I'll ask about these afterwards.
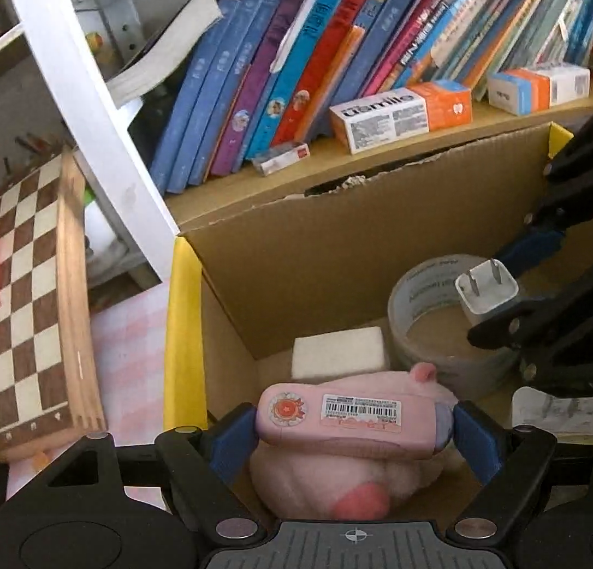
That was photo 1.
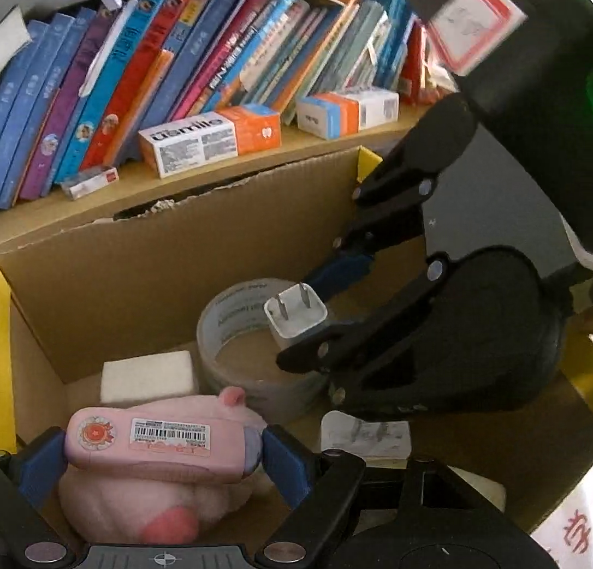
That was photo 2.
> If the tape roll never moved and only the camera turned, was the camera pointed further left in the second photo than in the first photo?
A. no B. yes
A
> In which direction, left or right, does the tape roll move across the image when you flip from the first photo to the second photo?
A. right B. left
B
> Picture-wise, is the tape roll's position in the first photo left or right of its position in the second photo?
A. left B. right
B
